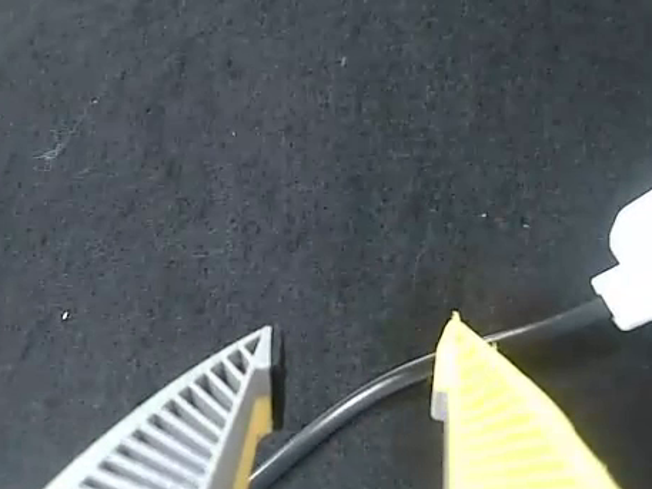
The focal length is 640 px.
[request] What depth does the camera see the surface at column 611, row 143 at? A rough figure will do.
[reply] 0.11 m
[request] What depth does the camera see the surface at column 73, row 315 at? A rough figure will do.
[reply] 0.14 m
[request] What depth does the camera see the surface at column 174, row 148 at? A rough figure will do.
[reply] 0.14 m
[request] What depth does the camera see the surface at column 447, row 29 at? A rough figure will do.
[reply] 0.13 m
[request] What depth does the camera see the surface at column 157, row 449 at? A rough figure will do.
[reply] 0.09 m
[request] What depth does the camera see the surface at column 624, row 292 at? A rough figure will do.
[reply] 0.10 m
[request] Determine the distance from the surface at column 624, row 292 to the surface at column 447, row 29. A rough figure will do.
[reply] 0.06 m
